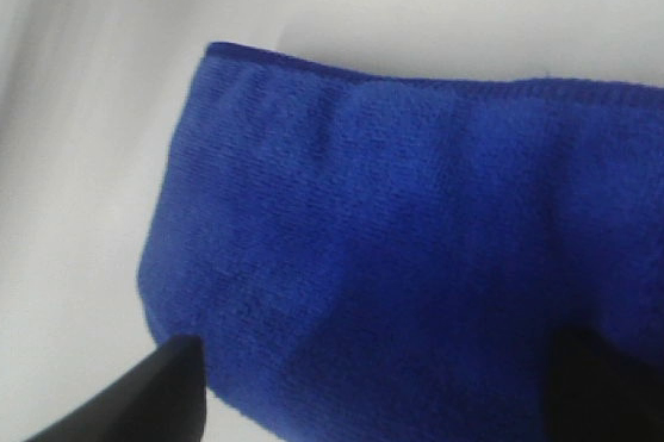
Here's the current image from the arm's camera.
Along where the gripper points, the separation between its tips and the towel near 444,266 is 17 millimetres.
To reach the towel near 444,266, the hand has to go right.
